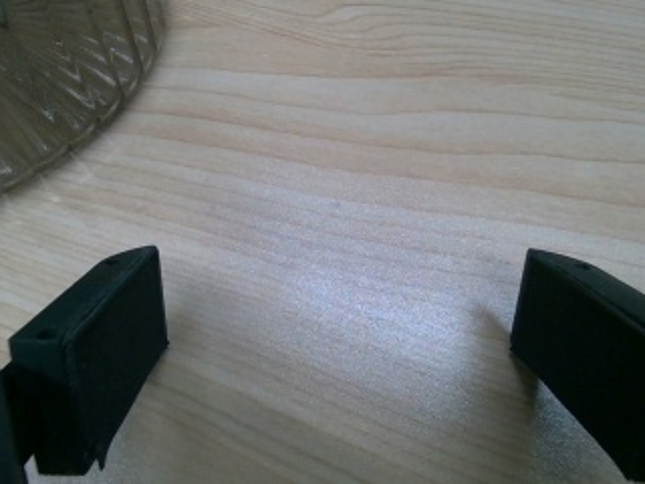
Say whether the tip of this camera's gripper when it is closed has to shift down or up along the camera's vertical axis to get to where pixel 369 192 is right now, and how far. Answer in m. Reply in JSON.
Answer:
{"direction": "up", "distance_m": 0.020}

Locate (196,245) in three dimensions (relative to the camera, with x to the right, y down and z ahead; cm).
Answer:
(-3.2, 0.1, 11.0)

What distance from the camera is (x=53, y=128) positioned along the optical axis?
4.79 inches

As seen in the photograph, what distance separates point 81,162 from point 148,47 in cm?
4.7

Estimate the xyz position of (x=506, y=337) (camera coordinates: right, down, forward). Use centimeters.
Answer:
(4.2, 2.2, 10.3)

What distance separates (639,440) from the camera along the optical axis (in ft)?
0.21

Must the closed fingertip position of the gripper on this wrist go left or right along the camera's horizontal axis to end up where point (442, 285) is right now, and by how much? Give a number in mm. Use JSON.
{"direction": "right", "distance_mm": 26}

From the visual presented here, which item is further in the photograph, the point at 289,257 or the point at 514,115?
the point at 514,115

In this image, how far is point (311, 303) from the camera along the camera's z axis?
10.4cm

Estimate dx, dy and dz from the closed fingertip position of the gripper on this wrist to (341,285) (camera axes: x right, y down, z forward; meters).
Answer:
(0.002, 0.004, -0.006)

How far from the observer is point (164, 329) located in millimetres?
97

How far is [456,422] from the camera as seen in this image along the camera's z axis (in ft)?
0.31

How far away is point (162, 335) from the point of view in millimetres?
96

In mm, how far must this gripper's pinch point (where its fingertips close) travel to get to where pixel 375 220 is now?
17

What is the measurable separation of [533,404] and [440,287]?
0.03 meters

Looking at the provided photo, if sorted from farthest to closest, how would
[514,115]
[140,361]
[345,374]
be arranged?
[514,115], [345,374], [140,361]

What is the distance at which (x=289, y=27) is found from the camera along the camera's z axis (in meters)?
0.15

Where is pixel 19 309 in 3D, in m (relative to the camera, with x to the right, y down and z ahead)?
(-0.072, 0.016, 0.100)

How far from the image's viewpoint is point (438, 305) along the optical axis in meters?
0.11

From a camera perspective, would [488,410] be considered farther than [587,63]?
No

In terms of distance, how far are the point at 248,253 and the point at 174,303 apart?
0.02m

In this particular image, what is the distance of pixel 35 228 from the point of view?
11.0 cm

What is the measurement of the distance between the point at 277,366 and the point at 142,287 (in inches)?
1.40

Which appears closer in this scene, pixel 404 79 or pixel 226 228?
pixel 226 228

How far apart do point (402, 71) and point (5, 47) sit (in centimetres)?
11.7

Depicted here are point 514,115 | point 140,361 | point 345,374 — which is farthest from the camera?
point 514,115

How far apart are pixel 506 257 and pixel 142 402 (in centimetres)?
9.3
